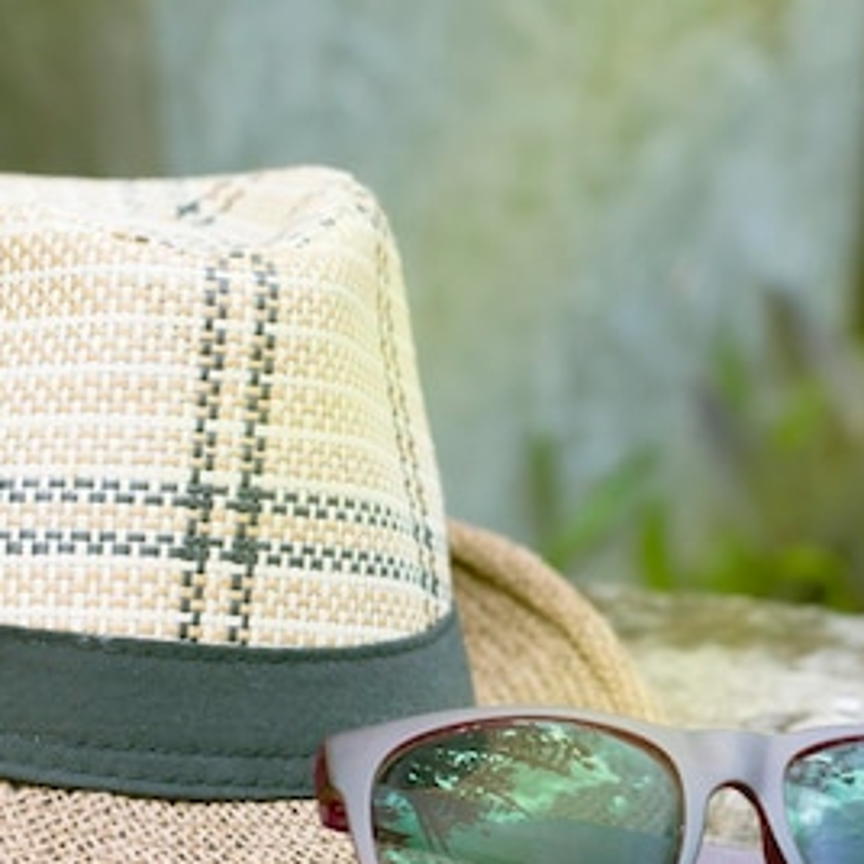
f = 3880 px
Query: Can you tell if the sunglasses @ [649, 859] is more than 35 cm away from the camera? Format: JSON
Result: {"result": true}
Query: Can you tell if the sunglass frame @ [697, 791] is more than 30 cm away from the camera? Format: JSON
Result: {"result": true}
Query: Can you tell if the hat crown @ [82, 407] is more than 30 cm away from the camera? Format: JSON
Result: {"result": true}
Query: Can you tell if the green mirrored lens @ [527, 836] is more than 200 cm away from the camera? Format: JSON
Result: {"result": false}
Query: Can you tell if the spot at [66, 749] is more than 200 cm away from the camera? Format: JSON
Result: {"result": false}
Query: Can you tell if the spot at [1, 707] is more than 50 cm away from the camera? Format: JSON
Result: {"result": true}
